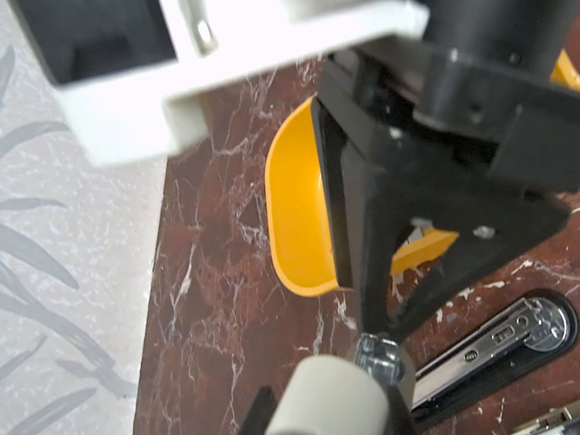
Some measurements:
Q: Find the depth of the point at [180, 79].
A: About 0.089 m.
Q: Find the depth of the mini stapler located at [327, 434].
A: About 0.069 m.
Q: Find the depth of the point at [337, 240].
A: About 0.160 m.
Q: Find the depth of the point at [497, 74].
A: About 0.066 m.
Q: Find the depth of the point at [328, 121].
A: About 0.138 m.
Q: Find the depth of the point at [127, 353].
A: About 0.617 m.
